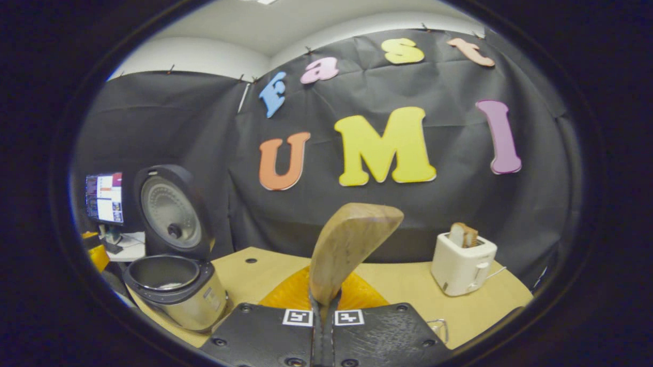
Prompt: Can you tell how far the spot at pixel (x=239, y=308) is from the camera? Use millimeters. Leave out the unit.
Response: 59

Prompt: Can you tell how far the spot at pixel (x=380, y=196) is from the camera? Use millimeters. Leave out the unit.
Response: 602

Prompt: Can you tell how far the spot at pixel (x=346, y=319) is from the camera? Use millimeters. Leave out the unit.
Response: 59

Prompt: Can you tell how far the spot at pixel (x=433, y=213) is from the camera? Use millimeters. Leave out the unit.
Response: 501

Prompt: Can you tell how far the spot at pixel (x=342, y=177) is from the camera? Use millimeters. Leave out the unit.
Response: 688

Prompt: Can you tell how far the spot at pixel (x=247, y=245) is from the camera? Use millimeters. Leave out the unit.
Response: 949

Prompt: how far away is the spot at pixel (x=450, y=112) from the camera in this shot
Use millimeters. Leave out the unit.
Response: 474

